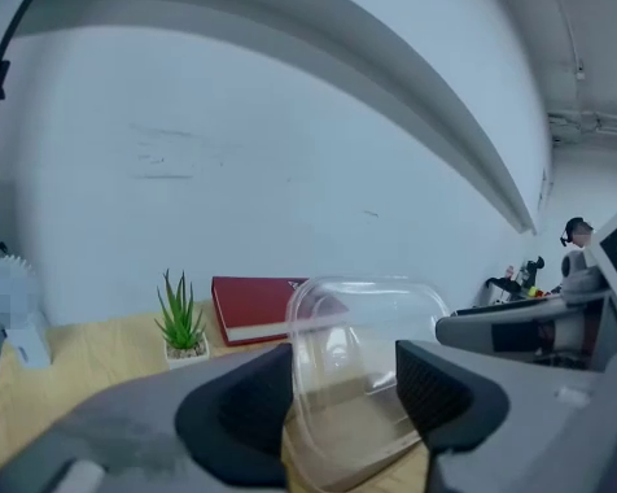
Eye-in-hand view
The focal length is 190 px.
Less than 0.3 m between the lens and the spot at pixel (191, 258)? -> No
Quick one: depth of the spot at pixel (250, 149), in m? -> Roughly 0.456 m
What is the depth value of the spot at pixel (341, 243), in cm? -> Roughly 62.6 cm
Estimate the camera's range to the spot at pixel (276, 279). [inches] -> Roughly 18.1 in
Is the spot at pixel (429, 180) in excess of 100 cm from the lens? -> No
